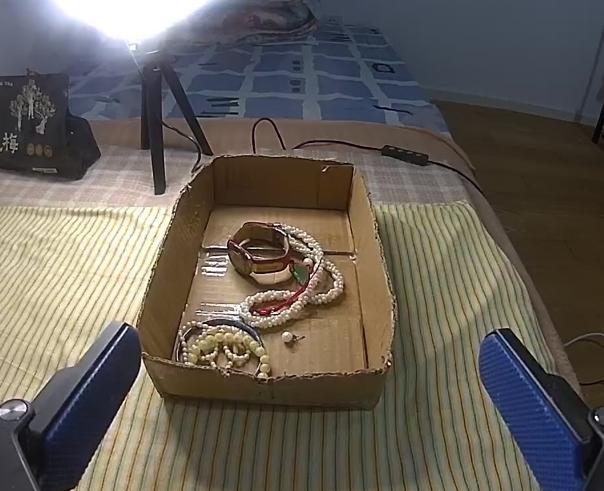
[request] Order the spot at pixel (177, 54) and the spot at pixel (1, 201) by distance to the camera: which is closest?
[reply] spot at pixel (1, 201)
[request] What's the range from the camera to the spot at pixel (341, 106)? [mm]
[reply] 770
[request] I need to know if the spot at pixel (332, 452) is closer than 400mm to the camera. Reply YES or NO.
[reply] YES.
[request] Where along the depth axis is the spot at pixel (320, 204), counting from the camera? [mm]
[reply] 466
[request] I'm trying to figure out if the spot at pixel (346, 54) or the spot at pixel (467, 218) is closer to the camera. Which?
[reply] spot at pixel (467, 218)
